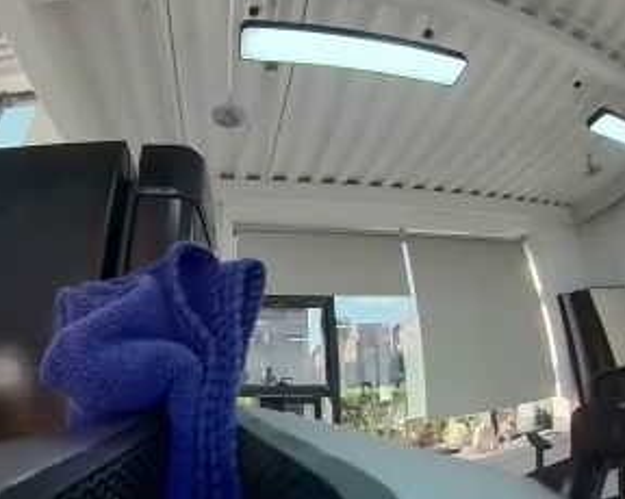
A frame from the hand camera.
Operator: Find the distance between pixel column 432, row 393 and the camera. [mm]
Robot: 3168 millimeters
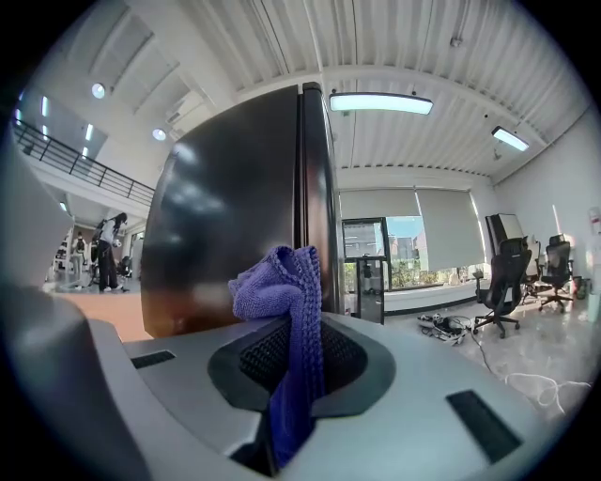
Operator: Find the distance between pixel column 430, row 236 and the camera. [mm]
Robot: 2485 millimeters
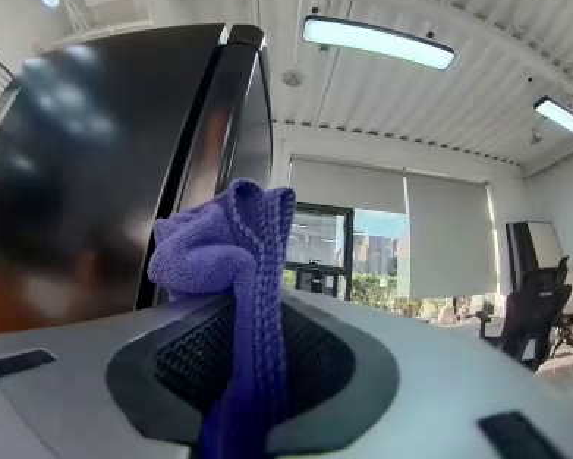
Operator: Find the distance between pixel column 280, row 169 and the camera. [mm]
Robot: 2906 millimeters
